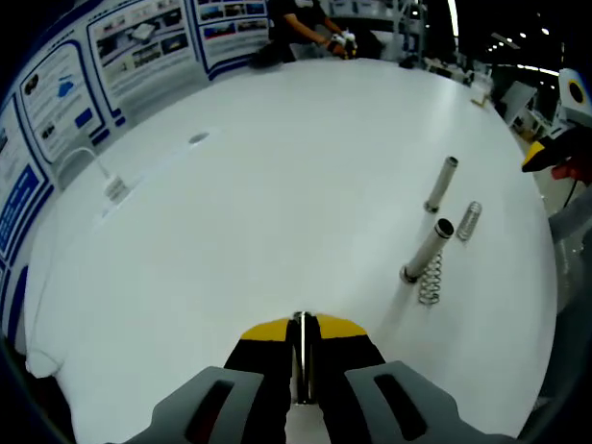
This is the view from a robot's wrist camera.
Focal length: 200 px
### Relative to the camera, is the spot at pixel (266, 169) nearer than the spot at pixel (367, 324)? Yes or no?
No.

### Relative to the camera, is the spot at pixel (391, 238) nearer than the spot at pixel (259, 107)? Yes or no?
Yes.

### Relative to the camera, is the spot at pixel (255, 268) nearer than the spot at pixel (374, 147)? Yes or no?
Yes.

### What is the true 3D distance from the spot at pixel (255, 268) to the spot at pixel (266, 169)? A rough figure will do.
12 cm.

### what depth is the spot at pixel (250, 254) at
A rough figure will do.
16 cm.

